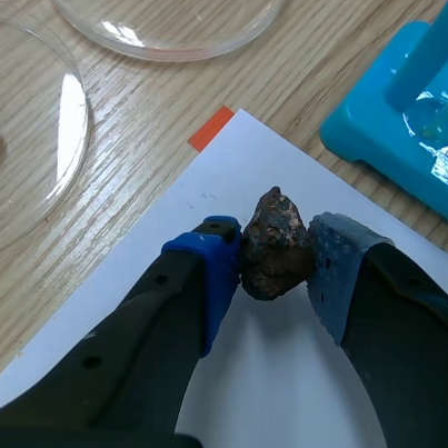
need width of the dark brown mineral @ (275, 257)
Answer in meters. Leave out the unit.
0.020
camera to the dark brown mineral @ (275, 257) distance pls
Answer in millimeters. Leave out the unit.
115
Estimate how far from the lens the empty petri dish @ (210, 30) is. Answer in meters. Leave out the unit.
0.156
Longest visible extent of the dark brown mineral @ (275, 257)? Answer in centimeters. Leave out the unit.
3.1
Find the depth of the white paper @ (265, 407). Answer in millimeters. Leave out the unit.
116
